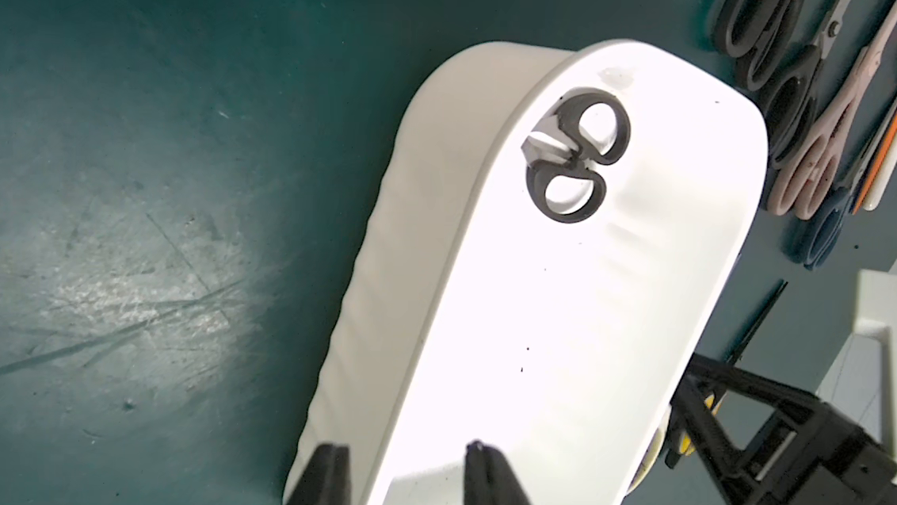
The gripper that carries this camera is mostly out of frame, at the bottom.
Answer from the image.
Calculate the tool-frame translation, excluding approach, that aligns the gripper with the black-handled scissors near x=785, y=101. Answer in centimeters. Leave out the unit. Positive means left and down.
(-23.8, 2.3)
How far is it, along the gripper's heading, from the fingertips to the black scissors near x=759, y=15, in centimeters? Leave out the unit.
22.4
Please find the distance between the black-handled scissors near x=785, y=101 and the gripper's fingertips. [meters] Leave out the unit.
0.353
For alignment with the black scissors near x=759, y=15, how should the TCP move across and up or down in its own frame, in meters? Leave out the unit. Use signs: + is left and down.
(-0.183, -0.033)
